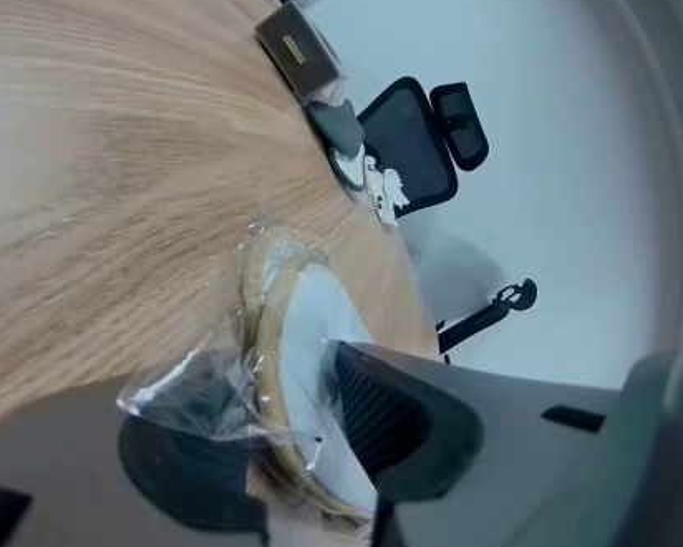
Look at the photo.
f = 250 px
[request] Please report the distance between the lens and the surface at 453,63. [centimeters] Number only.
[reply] 106.2
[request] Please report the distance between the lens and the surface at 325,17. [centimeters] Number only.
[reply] 104.8
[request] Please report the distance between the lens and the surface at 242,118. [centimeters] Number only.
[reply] 15.1
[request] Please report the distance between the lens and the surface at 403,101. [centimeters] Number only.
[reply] 78.1
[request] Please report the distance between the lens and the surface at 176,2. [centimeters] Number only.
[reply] 9.8
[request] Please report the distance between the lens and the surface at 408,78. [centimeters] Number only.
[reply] 72.7
